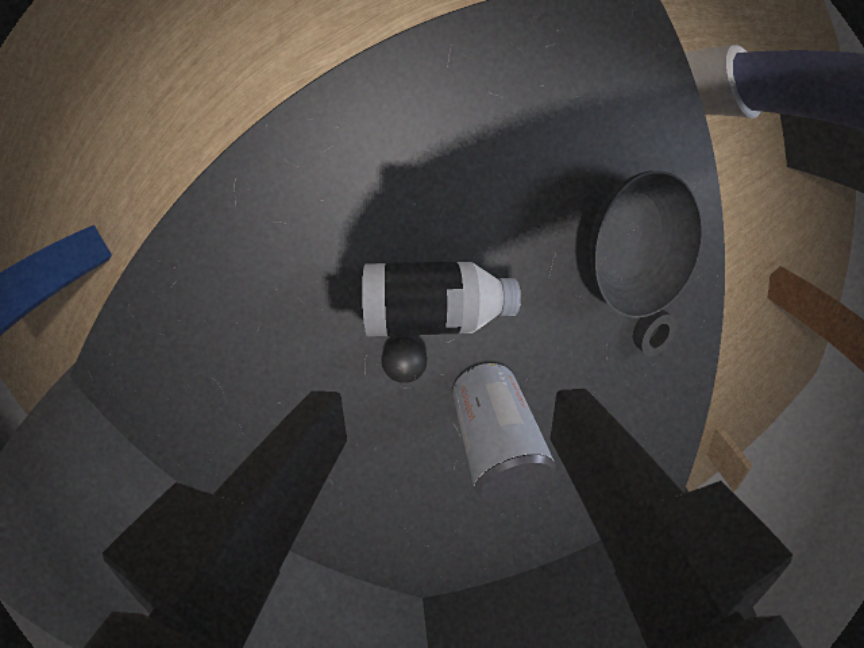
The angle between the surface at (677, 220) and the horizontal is 54 deg.
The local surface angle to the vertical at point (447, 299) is 67 deg.
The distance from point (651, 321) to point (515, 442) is 21.0 cm.
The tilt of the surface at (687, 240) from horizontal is 65 deg.
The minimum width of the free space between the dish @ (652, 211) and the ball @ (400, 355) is 15.5 cm.
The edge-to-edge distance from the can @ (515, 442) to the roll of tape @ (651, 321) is 15.1 cm.
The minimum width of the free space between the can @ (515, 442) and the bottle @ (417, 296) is 5.8 cm.
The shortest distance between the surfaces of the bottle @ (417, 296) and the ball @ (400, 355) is 1.4 cm.
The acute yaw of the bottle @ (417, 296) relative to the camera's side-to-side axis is 1 deg.
